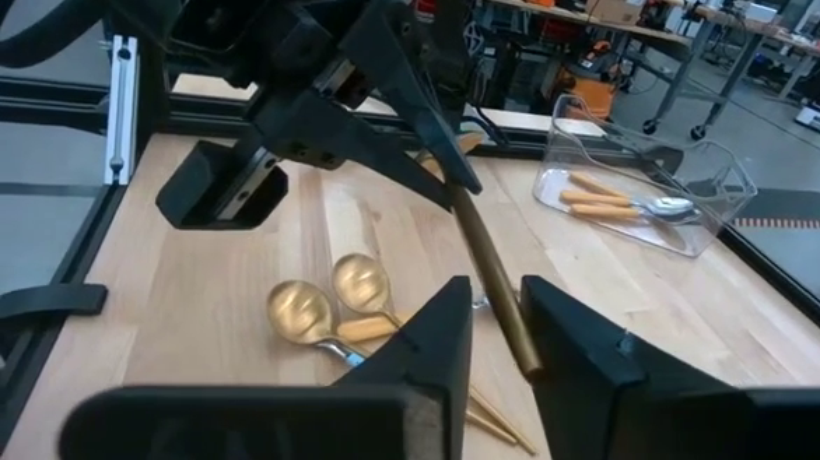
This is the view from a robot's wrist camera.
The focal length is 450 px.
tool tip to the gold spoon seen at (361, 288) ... 269 mm.
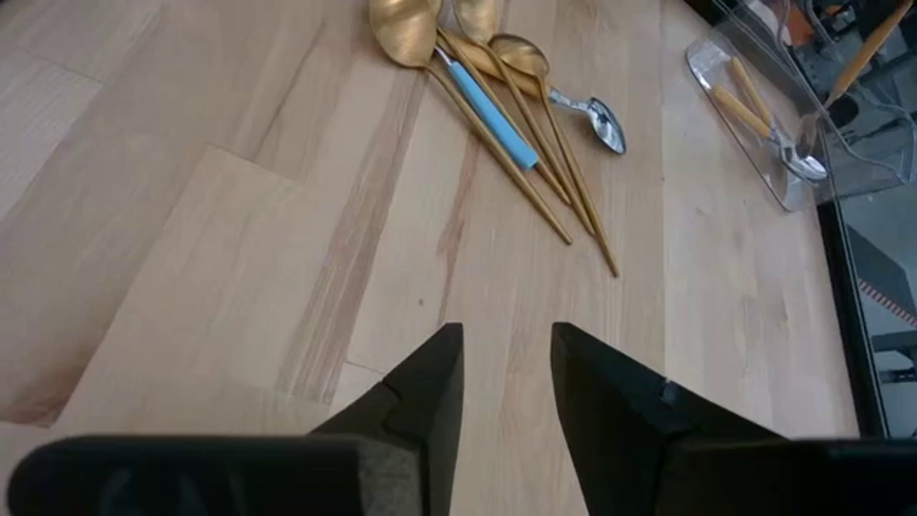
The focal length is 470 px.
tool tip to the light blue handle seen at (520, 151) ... 227 mm.
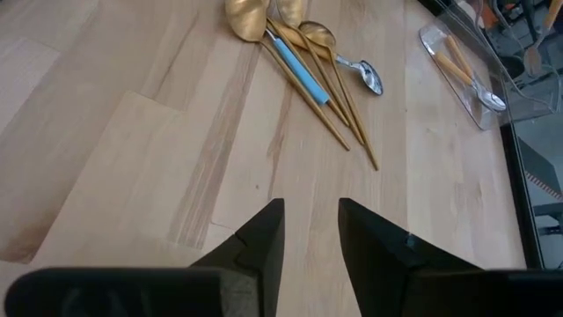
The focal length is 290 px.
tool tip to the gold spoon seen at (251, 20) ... 240 mm.
